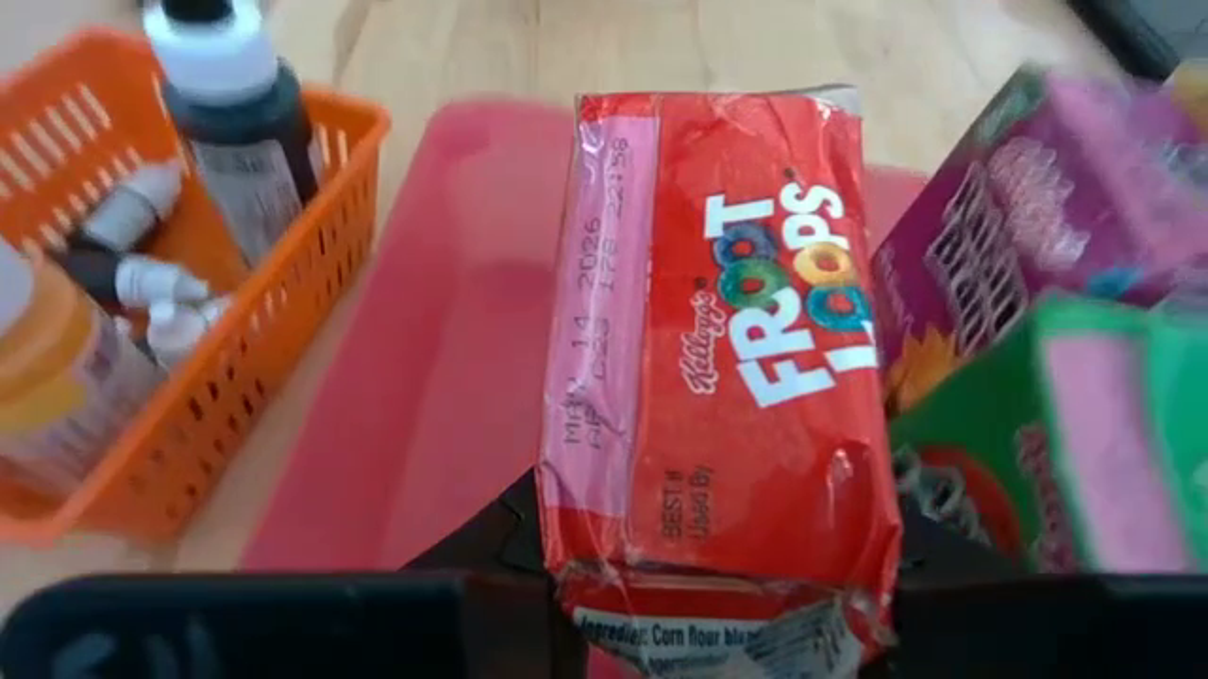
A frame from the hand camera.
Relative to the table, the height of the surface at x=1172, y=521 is 12.1 centimetres.
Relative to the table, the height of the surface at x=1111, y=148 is 12.2 centimetres.
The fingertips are 9.3 centimetres off the table.
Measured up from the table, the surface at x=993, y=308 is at 9.1 centimetres.
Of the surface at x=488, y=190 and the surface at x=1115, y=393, the surface at x=488, y=190 is lower.
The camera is 19.2 centimetres above the table.
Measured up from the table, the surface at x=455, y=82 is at 0.0 centimetres.
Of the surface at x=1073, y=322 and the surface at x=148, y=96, the surface at x=1073, y=322 is higher.
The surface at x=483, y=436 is 0.0 centimetres above the table.
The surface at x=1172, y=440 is 12.2 centimetres above the table.
